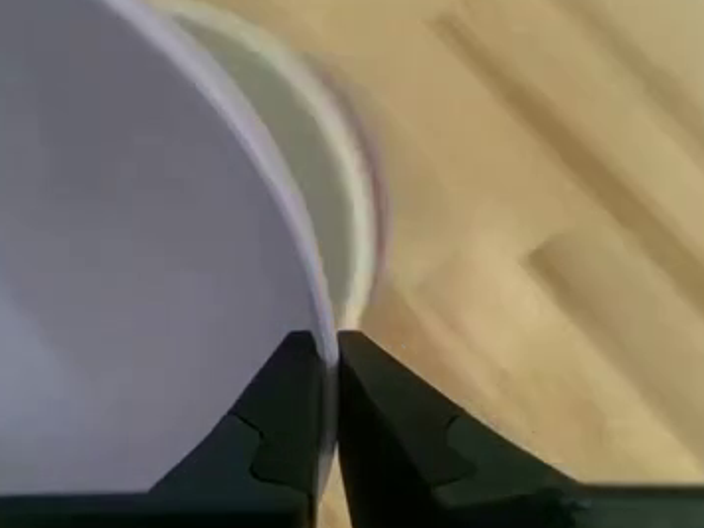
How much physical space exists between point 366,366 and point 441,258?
235 millimetres

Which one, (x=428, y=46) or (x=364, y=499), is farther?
(x=428, y=46)

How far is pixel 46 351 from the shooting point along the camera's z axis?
13.7cm

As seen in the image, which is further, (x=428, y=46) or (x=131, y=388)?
(x=428, y=46)

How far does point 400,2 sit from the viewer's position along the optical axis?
11.83 inches

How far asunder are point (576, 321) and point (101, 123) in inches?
10.22

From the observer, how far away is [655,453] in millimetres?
322

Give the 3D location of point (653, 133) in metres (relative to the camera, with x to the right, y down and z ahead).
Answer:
(0.129, -0.057, 0.293)

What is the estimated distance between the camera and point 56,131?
0.113 m

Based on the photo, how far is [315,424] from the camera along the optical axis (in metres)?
0.076

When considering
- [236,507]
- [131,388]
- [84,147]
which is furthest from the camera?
[131,388]

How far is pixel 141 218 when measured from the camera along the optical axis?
119mm

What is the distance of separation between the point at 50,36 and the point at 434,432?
0.086 metres

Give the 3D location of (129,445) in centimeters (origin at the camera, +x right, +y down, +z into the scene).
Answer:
(-4.9, 4.0, 13.7)

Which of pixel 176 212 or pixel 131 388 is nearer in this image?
pixel 176 212

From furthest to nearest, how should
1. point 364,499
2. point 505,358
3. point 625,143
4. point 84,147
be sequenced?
point 505,358 → point 625,143 → point 84,147 → point 364,499

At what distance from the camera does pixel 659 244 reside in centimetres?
30.2

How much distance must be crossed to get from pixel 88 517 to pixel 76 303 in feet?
0.358

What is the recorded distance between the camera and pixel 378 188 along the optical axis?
32.0 centimetres

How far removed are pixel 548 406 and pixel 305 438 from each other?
28.0cm

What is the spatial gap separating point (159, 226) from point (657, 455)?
0.946 ft

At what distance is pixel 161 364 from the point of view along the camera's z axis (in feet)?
0.430

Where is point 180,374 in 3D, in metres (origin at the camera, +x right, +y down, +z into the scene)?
(-0.036, 0.023, 0.130)
